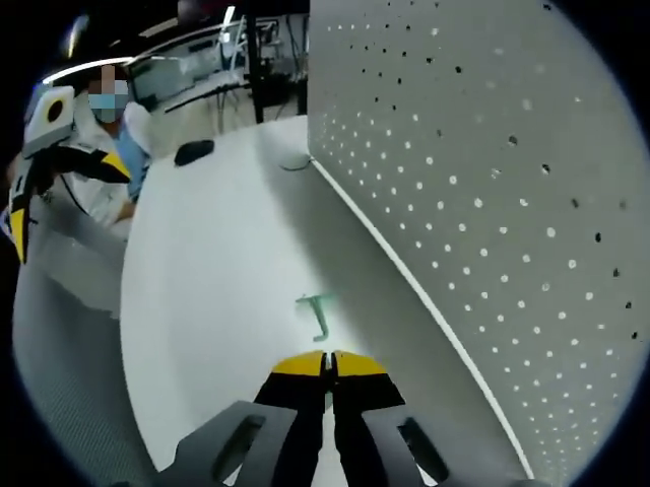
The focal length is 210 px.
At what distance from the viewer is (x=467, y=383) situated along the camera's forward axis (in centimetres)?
15.8

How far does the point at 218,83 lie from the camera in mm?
505

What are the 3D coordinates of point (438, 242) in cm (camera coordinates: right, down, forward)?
(9.6, -0.7, 17.2)

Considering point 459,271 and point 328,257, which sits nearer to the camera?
point 459,271

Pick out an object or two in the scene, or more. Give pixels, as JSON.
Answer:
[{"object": "seated person", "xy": [117, 142]}]

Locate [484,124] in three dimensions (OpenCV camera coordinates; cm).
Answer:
(9.6, -7.8, 8.8)

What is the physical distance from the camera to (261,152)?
0.381 meters

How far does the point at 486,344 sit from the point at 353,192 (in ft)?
0.772

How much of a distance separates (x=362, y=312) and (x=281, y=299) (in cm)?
8.2

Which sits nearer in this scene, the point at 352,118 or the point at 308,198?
the point at 352,118

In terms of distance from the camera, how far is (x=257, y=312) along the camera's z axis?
0.201 meters

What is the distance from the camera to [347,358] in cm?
9.7

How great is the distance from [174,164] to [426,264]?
529 mm

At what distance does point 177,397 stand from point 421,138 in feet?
1.066

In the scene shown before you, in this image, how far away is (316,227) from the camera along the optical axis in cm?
26.9

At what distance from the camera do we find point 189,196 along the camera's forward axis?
0.303 meters

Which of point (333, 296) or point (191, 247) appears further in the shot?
point (191, 247)

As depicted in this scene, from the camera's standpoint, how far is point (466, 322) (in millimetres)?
163
